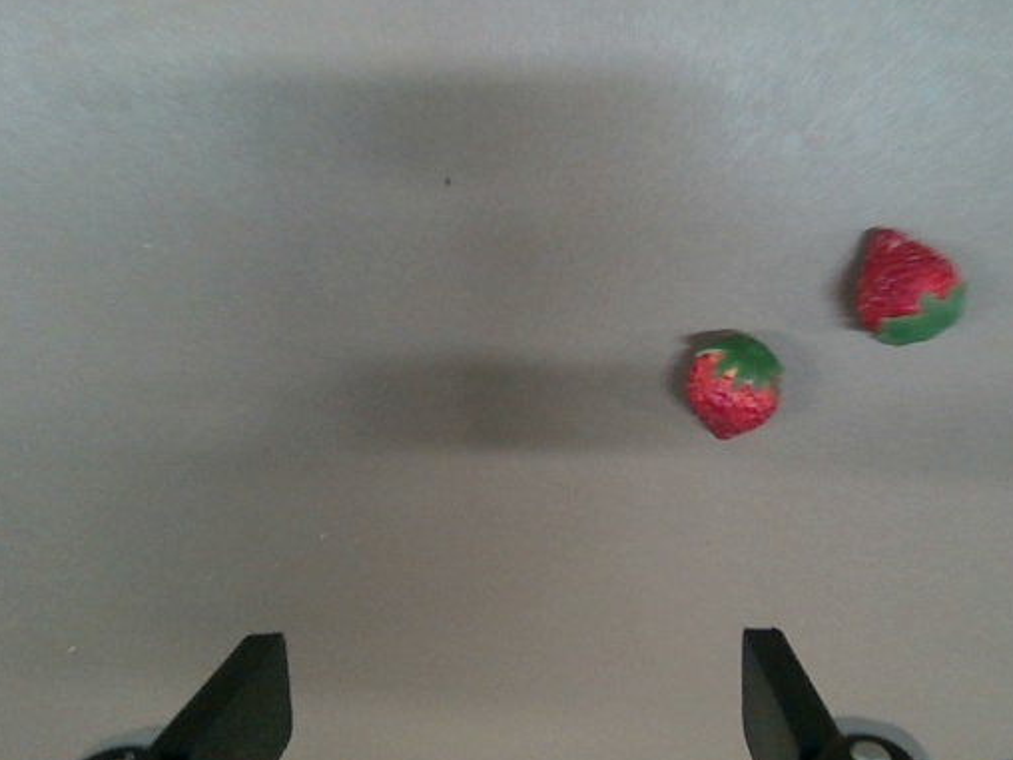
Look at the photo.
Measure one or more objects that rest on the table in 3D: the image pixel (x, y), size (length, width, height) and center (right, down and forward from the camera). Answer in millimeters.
- red strawberry: [906, 292], [32, 28, 27], [127, -30, 238] mm
- red strawberry: [730, 381], [31, 30, 22], [77, 0, 260] mm

